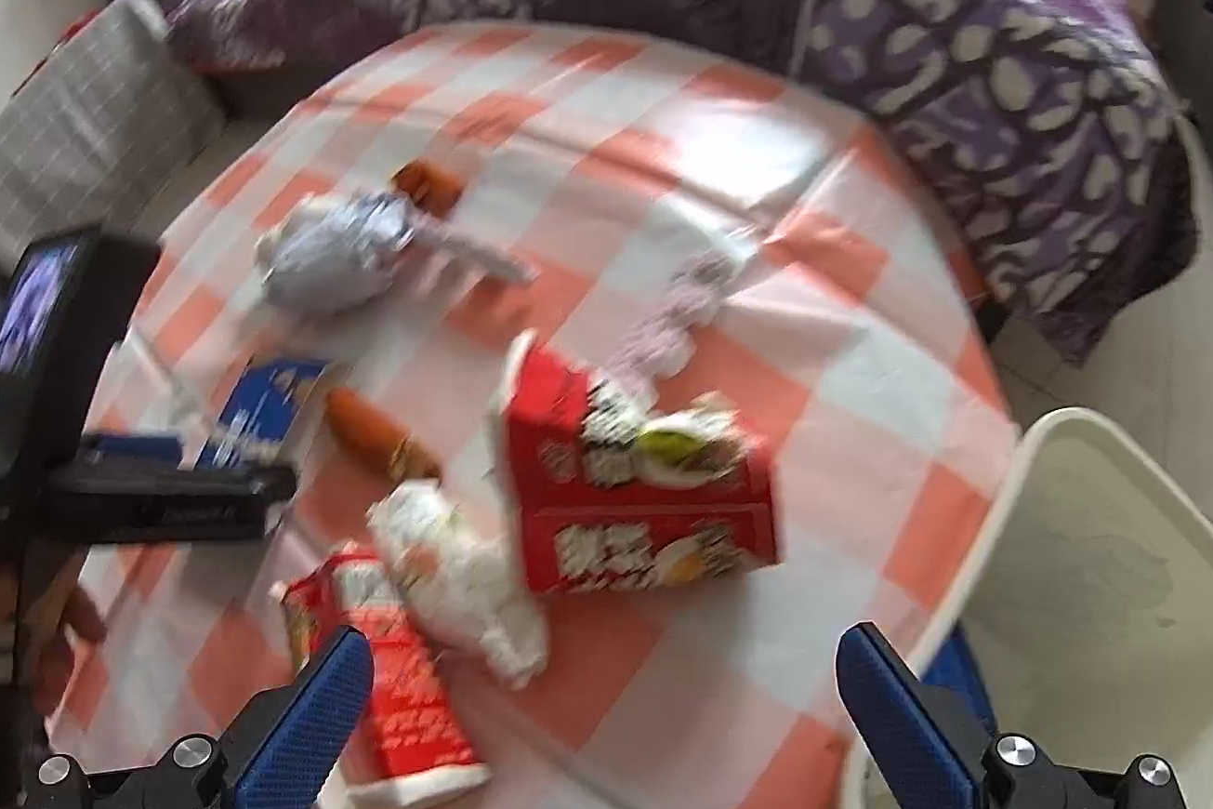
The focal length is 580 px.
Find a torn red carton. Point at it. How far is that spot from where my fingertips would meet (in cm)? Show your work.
Where the fingertips would meet: at (613, 631), depth ≈ 12.9 cm
Torn red carton: at (626, 497), depth ≈ 17.0 cm
Forward = object depth − fingertip depth = 17.0 − 12.9 = 4.1 cm
Right of the fingertips ≈ 0.4 cm
Down from the fingertips ≈ -2.9 cm
Total distance = √(forward² + right² + down²) = √(4.1² + 0.4² + (-2.9)²) = 5.0 cm
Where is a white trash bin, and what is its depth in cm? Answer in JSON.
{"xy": [1080, 552], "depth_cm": 25.1}
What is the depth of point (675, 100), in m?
0.31
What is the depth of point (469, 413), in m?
0.24
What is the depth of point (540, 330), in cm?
25.4
